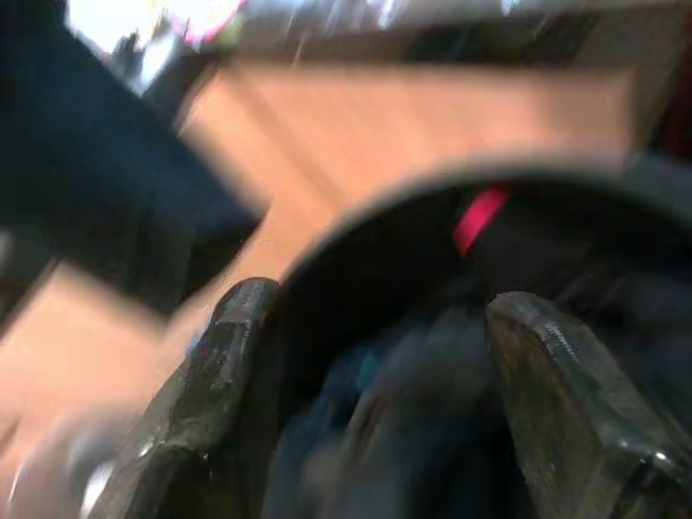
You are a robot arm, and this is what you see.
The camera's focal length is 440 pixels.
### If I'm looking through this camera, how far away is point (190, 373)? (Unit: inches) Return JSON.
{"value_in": 2.5}

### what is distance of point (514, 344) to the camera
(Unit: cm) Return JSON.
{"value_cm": 8.5}

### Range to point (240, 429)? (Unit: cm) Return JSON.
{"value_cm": 6.1}

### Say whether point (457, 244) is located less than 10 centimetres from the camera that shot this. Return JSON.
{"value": false}

